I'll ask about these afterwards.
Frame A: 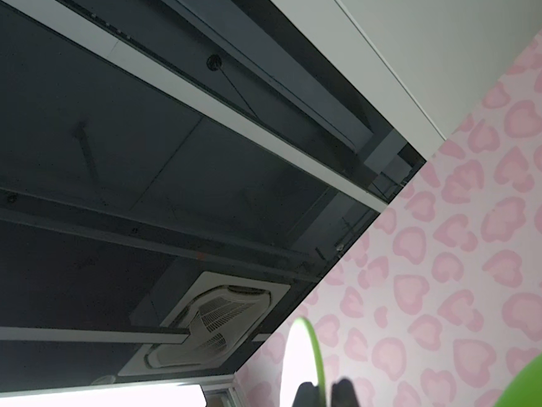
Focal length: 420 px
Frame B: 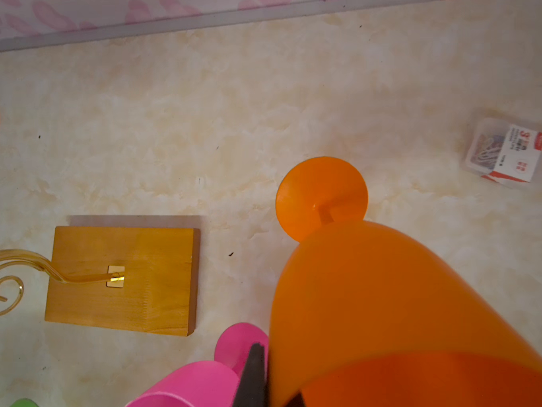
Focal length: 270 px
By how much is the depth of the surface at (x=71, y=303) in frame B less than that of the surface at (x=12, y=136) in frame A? 6.7 ft
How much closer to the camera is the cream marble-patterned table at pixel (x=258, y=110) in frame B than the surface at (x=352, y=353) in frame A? 1.6 ft
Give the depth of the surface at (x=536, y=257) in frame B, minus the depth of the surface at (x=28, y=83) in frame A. -6.5 ft
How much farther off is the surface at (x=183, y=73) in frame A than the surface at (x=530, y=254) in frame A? 3.3 ft
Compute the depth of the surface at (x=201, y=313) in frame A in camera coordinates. 9.7 ft
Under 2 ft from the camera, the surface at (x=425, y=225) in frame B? yes
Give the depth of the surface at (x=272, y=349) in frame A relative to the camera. 3.1 ft
